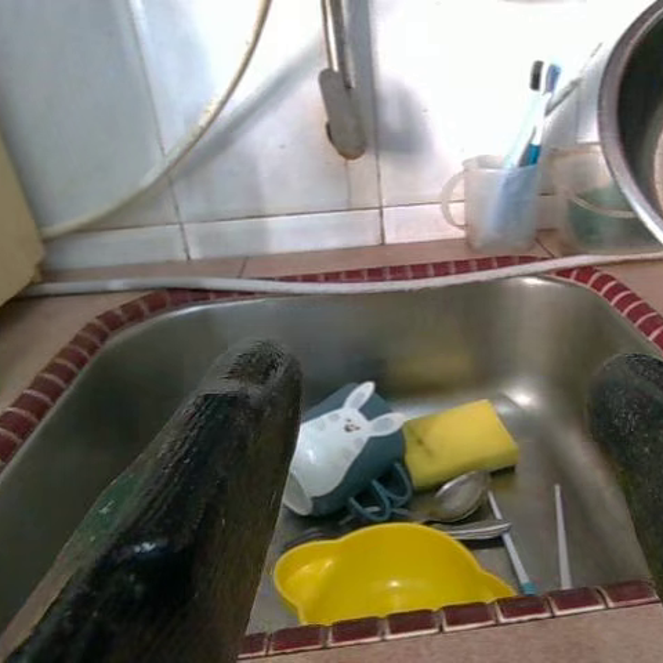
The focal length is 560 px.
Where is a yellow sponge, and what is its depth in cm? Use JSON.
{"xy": [462, 438], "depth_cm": 48.8}
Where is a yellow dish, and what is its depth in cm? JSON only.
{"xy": [379, 572], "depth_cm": 35.6}
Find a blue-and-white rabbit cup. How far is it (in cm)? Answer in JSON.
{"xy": [336, 449], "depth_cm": 42.9}
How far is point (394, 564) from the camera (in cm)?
35.7
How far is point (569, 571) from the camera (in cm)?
38.7
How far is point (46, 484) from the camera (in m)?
0.32
